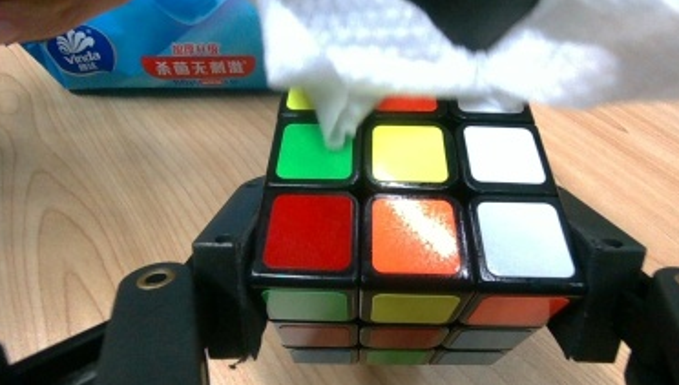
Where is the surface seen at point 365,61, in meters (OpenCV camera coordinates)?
(0.005, -0.026, 0.077)

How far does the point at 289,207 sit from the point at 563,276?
5.0 cm

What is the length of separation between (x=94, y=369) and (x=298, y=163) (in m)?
0.048

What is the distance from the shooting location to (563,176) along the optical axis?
0.204 m

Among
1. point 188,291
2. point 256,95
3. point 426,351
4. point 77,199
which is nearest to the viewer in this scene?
point 188,291

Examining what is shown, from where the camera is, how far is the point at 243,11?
0.200 m

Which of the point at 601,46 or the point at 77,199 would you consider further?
the point at 77,199

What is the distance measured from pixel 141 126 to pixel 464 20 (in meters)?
0.203

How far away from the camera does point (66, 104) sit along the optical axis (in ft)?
0.772

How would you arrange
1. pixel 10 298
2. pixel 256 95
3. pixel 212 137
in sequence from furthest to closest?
pixel 256 95, pixel 212 137, pixel 10 298

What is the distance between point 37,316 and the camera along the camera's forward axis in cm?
15.9

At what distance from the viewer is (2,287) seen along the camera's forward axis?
167 mm

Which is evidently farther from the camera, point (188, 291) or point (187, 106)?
point (187, 106)

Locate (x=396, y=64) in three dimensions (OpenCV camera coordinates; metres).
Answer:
(0.011, -0.025, 0.077)

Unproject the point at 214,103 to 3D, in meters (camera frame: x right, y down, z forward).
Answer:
(-0.074, -0.053, 0.237)

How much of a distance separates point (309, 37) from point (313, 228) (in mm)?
36

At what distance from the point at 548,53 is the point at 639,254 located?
0.137 ft

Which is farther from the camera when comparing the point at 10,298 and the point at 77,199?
the point at 77,199

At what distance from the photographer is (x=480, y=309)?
72 mm

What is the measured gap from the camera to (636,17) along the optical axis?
0.220 ft

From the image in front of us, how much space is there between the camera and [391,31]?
7.4 cm

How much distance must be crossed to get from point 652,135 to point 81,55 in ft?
1.061

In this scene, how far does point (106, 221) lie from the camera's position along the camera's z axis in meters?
0.186
